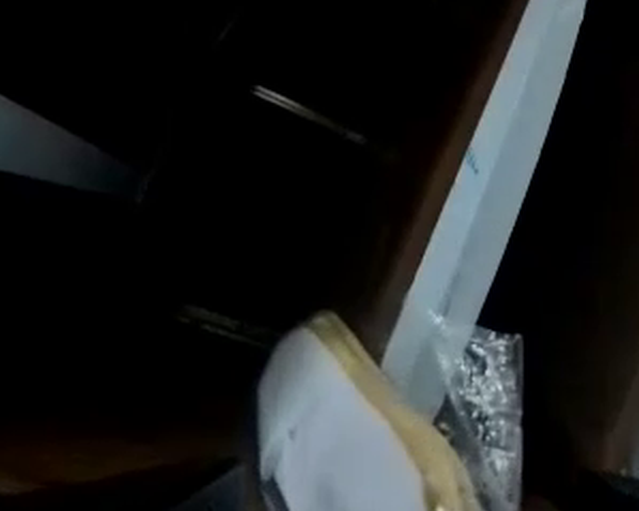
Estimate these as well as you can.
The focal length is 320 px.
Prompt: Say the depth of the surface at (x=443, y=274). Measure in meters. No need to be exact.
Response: 0.15 meters.

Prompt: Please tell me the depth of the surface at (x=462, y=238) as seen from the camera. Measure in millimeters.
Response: 146 millimeters.

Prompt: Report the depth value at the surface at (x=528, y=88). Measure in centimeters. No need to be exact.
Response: 15 centimeters.

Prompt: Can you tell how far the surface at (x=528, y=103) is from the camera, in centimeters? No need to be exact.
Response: 15 centimeters.

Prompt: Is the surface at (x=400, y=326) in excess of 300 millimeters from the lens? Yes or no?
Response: No.

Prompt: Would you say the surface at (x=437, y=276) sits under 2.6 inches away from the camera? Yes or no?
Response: No.

